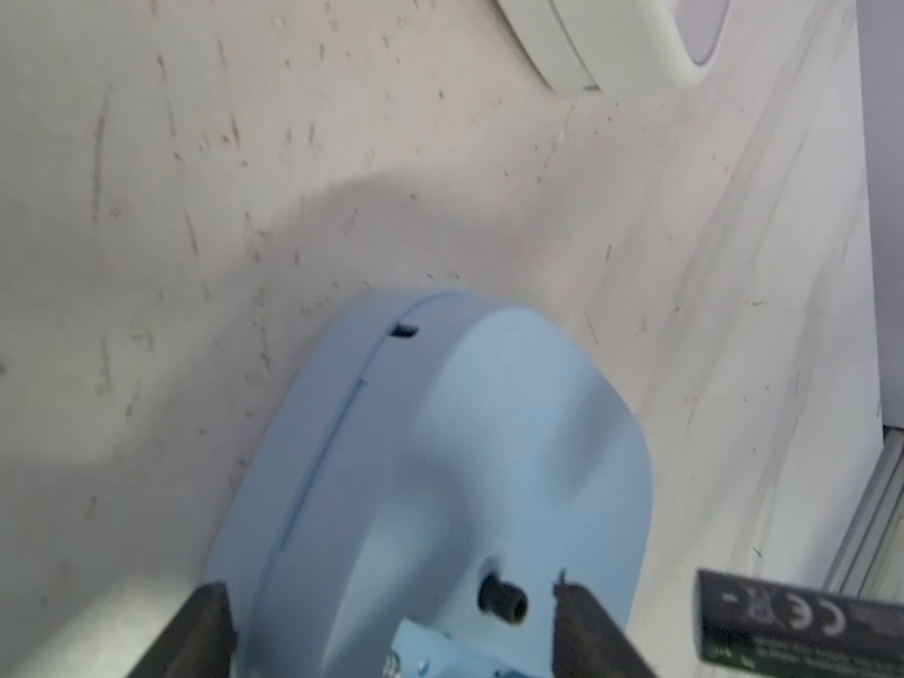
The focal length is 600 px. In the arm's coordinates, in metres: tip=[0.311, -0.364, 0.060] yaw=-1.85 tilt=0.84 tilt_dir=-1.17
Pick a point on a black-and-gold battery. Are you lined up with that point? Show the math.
Black-and-gold battery: at (857, 634)
Where the gripper would land if it went straight down: (398, 620)
Gap right in the picture: about 0.052 m
Gap up in the picture: about -0.001 m
Picture right, in the arm's axes = (cos(yaw), sin(yaw)) = (cos(-1.85), sin(-1.85)) = (-0.276, -0.961)
Picture up, in the arm's axes = (-sin(yaw), cos(yaw)) = (0.961, -0.276)
Move = gap right * picture right + gap up * picture up = 0.052 * (-0.276, -0.961) + (-0.001) * (0.961, -0.276) = (-0.015, -0.050) m
Goal = tip + move = (0.311, -0.364) + (-0.015, -0.050) = (0.296, -0.414) m
Distance to move = sqrt((-0.015)^2 + (-0.050)^2) = 0.052 m
Lined up (within 0.02 m)? 0.052 >= 0.02, so no
